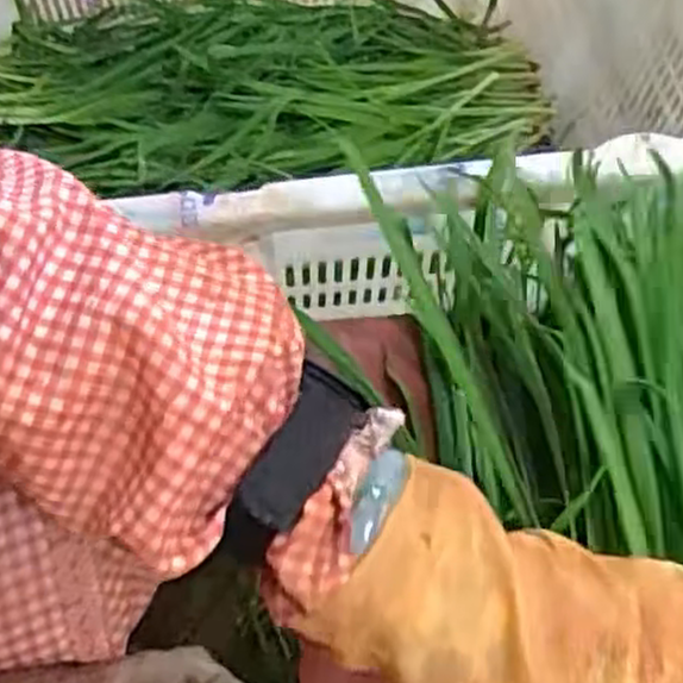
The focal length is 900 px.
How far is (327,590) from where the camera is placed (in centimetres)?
29.3

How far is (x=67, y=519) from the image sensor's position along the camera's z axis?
0.981ft

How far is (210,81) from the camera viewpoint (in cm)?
84.3

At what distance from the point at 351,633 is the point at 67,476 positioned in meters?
0.10

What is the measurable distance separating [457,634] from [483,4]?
790mm

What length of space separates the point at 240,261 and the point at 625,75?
0.51m

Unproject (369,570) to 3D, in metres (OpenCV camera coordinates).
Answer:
(0.009, 0.071, 0.298)

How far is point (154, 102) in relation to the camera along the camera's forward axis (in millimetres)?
868

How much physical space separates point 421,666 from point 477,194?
0.27 m

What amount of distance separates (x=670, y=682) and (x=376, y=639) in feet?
0.34

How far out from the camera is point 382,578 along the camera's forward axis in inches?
11.79

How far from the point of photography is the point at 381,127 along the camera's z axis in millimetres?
801

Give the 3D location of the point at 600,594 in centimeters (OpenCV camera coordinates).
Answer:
(8.9, 8.5, 32.8)

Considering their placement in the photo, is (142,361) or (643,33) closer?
(142,361)

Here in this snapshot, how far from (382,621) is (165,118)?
26.26 inches

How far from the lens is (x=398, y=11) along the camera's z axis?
94.3 cm

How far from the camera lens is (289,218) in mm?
495

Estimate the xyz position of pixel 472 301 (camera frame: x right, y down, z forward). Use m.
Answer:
(0.064, -0.021, 0.443)

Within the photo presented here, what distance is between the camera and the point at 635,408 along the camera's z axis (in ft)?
1.30
